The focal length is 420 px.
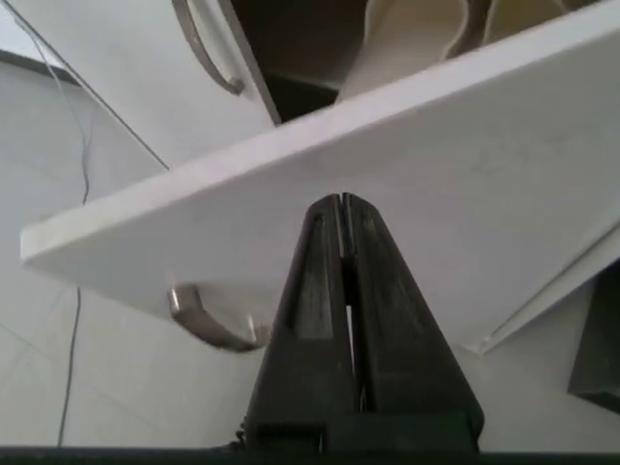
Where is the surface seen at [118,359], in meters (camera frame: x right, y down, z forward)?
(-0.490, 0.324, 1.068)

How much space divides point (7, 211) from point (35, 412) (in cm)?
62.9

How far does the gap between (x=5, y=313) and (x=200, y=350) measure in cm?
63.9

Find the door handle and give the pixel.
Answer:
(211, 328)

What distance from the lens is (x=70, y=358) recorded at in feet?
3.627

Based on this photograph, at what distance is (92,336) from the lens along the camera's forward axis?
110.9 centimetres

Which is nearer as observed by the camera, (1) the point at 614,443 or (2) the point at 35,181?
(1) the point at 614,443

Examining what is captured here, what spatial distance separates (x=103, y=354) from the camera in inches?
42.69

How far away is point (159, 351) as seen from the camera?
1047 mm

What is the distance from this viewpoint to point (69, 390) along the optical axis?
1080mm

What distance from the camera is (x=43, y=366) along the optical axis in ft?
3.659

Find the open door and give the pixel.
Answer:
(419, 194)

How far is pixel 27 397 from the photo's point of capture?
1.095 metres

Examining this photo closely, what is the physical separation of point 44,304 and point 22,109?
0.716 m

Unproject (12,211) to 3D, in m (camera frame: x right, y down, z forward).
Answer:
(-0.929, -0.067, 1.300)

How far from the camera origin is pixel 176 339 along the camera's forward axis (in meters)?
1.035

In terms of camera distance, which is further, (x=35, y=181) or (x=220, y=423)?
(x=35, y=181)

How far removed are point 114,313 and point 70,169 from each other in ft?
1.630
